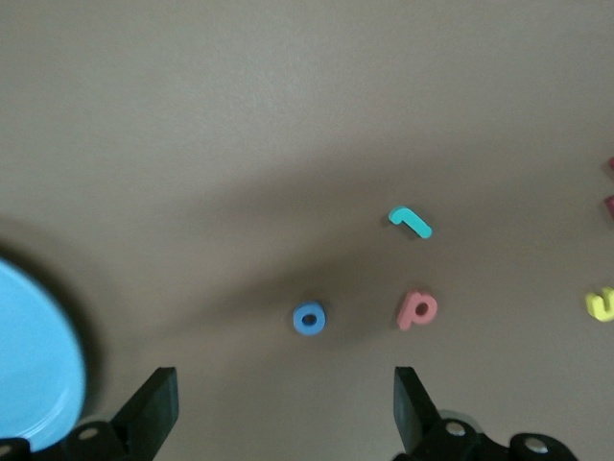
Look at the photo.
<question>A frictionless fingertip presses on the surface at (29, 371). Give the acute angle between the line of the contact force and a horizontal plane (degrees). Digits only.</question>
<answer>87</answer>
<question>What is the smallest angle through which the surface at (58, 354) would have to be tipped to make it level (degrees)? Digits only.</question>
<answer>23</answer>
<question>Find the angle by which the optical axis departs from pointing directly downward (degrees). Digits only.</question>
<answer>14</answer>
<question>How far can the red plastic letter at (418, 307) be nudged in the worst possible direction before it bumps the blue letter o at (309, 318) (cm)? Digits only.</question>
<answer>6</answer>
